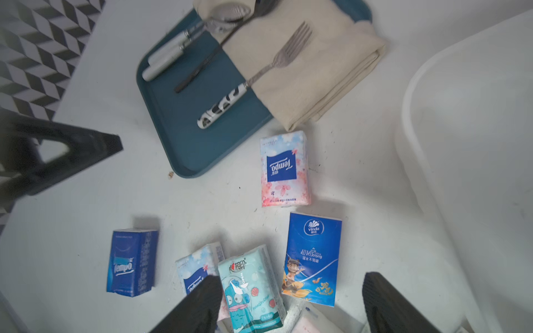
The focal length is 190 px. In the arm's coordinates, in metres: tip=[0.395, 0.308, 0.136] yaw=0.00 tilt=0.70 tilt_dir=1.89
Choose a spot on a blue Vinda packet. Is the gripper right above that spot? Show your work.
Blue Vinda packet: pixel (313, 259)
Where the gripper would land: (305, 246)
Error right in the picture: about 0.007 m
Error up in the picture: about -0.011 m
Picture right, in the arm's axes = (cos(yaw), sin(yaw)) = (cos(0.00), sin(0.00)) = (1.000, 0.000)
Picture up, in the arm's axes = (-sin(yaw), cos(yaw)) = (0.000, 1.000)
Move = error right * picture right + error up * picture up = 0.007 * (1.000, 0.000) + (-0.011) * (0.000, 1.000) = (0.007, -0.011) m
New position = tip + move = (0.395, 0.308) + (0.007, -0.011) = (0.402, 0.297) m
Length of the move = sqrt(0.007^2 + (-0.011)^2) = 0.013 m
Lined up (within 0.02 m)? 0.013 < 0.02, so yes
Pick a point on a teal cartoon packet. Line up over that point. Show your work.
Teal cartoon packet: pixel (248, 288)
Where the gripper would land: (305, 246)
Error right in the picture: about -0.058 m
Error up in the picture: about -0.041 m
Picture right, in the arm's axes = (cos(yaw), sin(yaw)) = (cos(0.00), sin(0.00)) = (1.000, 0.000)
Picture up, in the arm's axes = (-sin(yaw), cos(yaw)) = (0.000, 1.000)
Move = error right * picture right + error up * picture up = -0.058 * (1.000, 0.000) + (-0.041) * (0.000, 1.000) = (-0.058, -0.041) m
New position = tip + move = (0.395, 0.308) + (-0.058, -0.041) = (0.337, 0.267) m
Length of the move = sqrt((-0.058)^2 + (-0.041)^2) = 0.071 m
Lined up already (within 0.02 m)? 0.071 >= 0.02, so no
